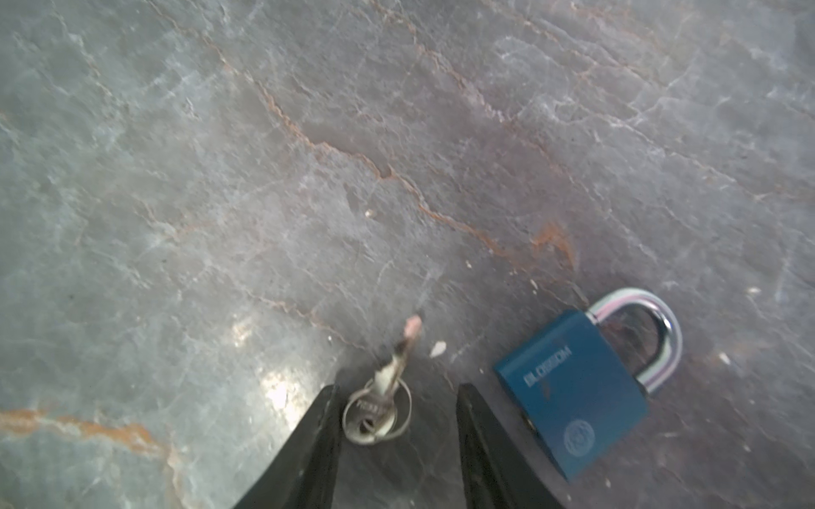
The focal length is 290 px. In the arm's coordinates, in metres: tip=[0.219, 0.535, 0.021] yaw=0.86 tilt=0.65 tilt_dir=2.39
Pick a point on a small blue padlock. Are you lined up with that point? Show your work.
Small blue padlock: pixel (578, 395)
Where the gripper would land if lowered straight down: (396, 399)
Gap right in the image ≈ 0.056 m
Gap up in the image ≈ 0.005 m
Image right, in the arm's axes = (cos(yaw), sin(yaw)) = (cos(0.86), sin(0.86)) = (0.652, 0.758)
Image up, in the arm's axes = (-sin(yaw), cos(yaw)) = (-0.758, 0.652)
Move = gap right × image right + gap up × image up = 0.056 × (0.652, 0.758) + 0.005 × (-0.758, 0.652) = (0.033, 0.046) m
New position = tip + move = (0.219, 0.535) + (0.033, 0.046) = (0.252, 0.581) m
Length of the move = √(0.033² + 0.046²) = 0.057 m
Lined up (within 0.02 m)? 0.057 ≥ 0.02, so no
